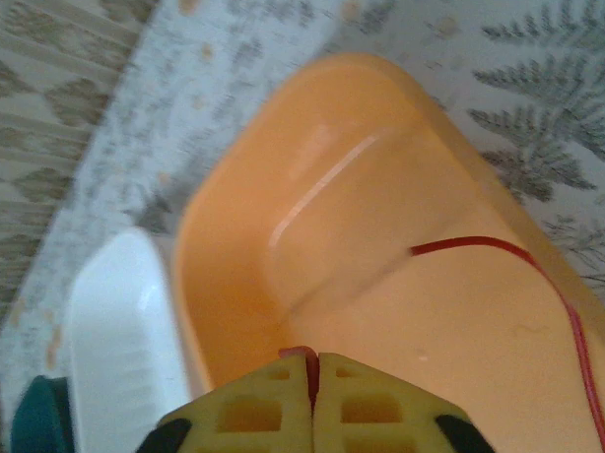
1. How far does the camera sit from point 222,60?
303 mm
2. How far is point 370,220 from where the picture was taken?
206 mm
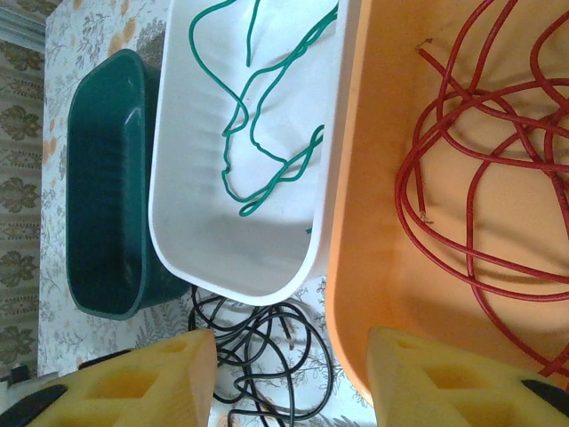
3. How far does the camera sit from point 459,254?
190 mm
4. How far is point 58,296 from where the picture was taken?
558 mm
